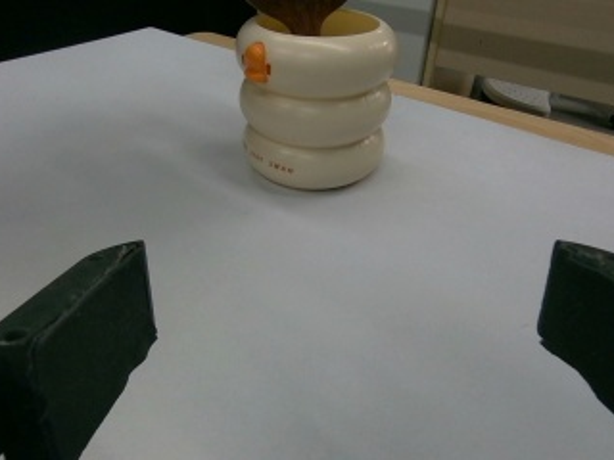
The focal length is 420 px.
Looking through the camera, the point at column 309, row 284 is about 22.2 centimeters away.
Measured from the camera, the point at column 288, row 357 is 18.7 centimeters away.
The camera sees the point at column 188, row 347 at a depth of 19.0 centimeters.
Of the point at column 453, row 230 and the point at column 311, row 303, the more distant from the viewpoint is the point at column 453, row 230.
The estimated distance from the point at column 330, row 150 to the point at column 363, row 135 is 2.3 centimeters.
